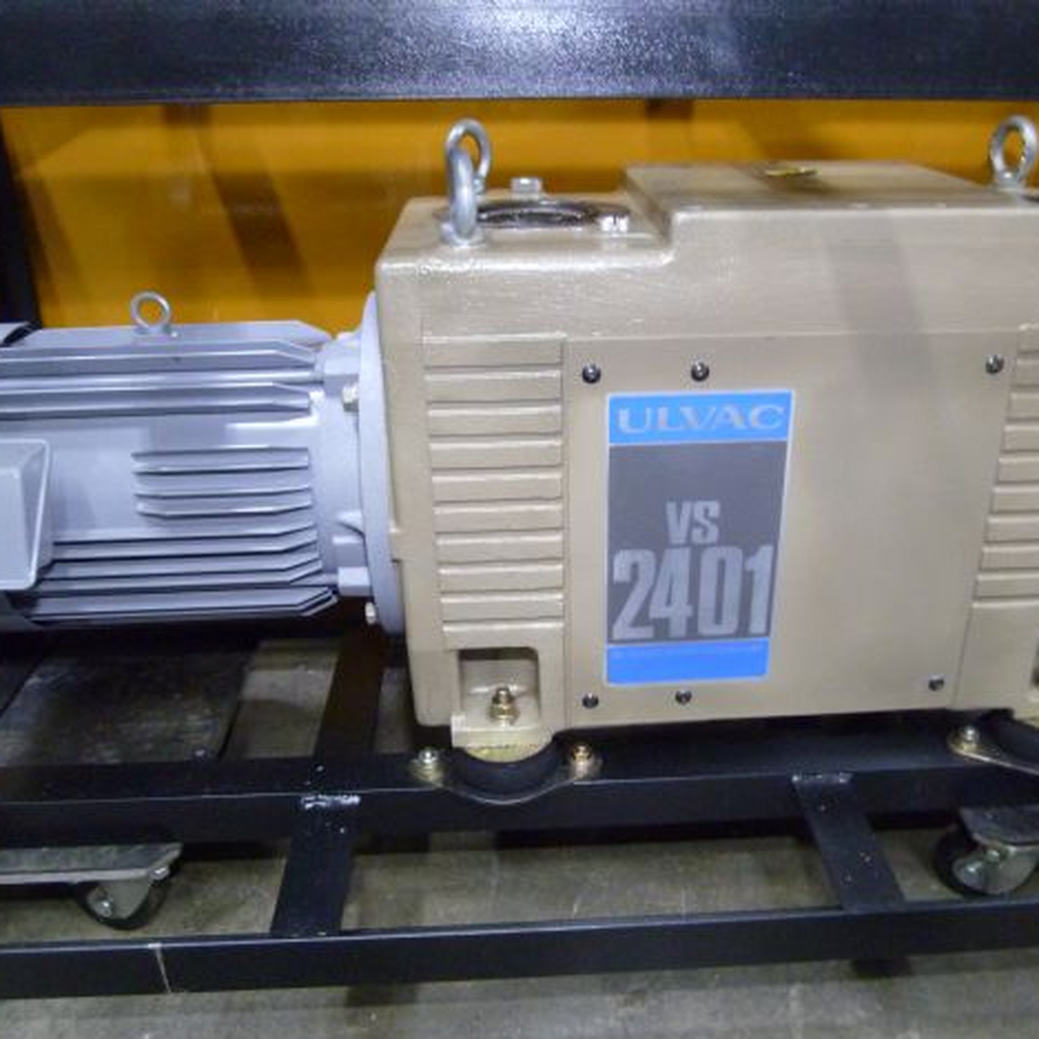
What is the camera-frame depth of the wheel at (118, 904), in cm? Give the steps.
Edge pixels: (78, 900), (166, 894)
True size across the line of sight ~ 7.7 cm
Apparent size = sqrt((166 - 78)**2 + (900 - 894)**2) = 88 px
Focal length ~ 980 px
Depth = focal length * true size / apparent size = 980 * 7.7 / 88 = 85.8 cm
